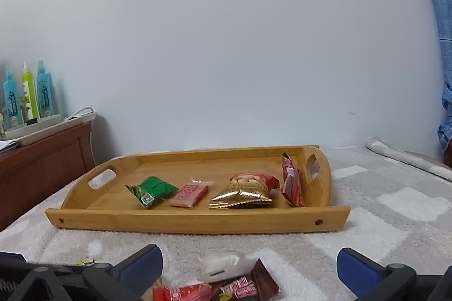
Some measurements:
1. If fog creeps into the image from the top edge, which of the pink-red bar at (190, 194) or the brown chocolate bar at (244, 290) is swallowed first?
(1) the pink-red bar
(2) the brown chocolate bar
1
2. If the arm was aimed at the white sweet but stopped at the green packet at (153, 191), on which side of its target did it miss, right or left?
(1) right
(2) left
2
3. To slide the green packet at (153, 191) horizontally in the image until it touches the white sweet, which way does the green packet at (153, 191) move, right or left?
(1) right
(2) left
1
